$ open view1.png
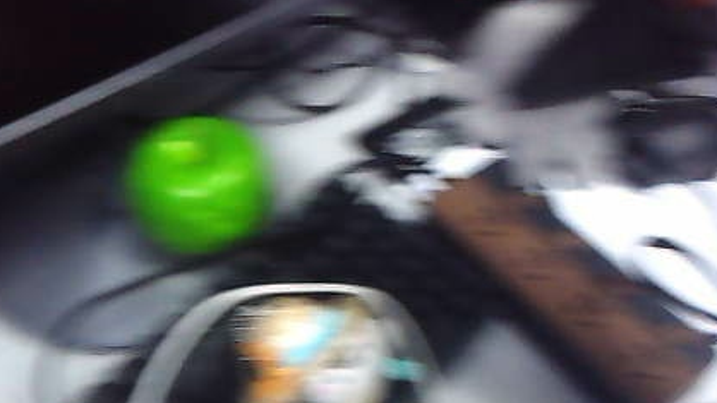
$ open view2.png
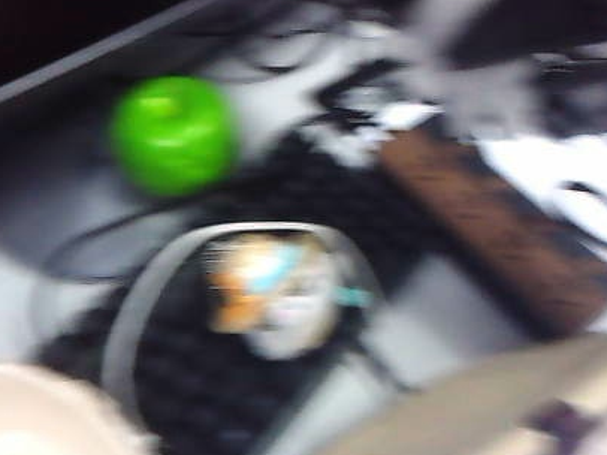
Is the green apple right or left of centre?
left
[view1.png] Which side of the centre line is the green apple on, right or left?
left
